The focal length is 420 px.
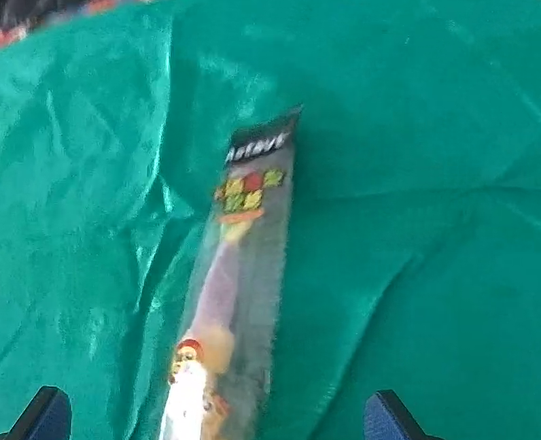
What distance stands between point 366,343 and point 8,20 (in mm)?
925

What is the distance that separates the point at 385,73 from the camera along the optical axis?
273mm

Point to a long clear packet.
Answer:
(219, 373)

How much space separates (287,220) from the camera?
17.4 centimetres

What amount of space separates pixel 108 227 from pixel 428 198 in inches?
6.31

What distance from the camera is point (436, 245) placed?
0.585 feet

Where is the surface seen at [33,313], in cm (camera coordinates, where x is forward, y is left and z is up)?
(17.2, 11.2, -4.2)

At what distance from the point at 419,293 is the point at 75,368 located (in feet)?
0.482

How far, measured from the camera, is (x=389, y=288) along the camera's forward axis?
0.547ft

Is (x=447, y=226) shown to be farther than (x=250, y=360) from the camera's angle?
Yes

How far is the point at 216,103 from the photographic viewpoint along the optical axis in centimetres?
26.0

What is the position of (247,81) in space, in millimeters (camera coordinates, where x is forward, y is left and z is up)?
(274, 13, 94)

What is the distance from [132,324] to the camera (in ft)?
0.541

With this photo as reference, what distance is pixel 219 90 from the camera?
10.64 inches

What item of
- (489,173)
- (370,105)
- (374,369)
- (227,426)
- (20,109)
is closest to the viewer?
(227,426)

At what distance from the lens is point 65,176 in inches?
9.19

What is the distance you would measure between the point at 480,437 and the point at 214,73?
269 millimetres

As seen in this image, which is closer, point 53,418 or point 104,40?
point 53,418
